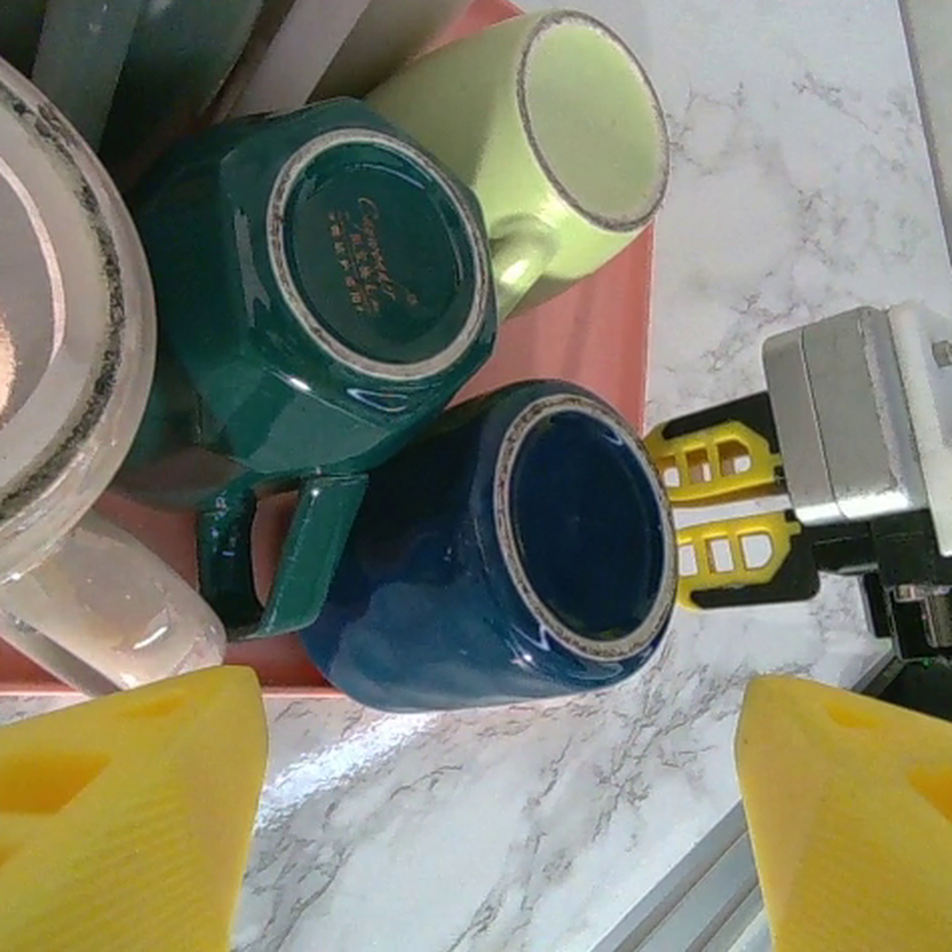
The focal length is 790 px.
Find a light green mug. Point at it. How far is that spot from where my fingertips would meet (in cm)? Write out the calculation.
Where the fingertips would meet: pixel (504, 712), depth ≈ 9.5 cm
Light green mug: pixel (550, 153), depth ≈ 18.8 cm
Forward = object depth - fingertip depth = 18.8 - 9.5 = 9.3 cm
Right of the fingertips ≈ 1.2 cm
Down from the fingertips ≈ -10.5 cm
Distance = √(forward² + right² + down²) = √(9.3² + 1.2² + (-10.5)²) = 14.1 cm
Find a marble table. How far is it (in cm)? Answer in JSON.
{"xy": [800, 213], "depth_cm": 47.8}
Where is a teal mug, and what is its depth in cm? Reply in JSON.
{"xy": [341, 291], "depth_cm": 13.9}
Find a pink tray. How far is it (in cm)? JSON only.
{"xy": [604, 341], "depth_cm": 34.6}
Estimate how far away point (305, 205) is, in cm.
13.5
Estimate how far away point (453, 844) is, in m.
0.278
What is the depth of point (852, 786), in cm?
6.6
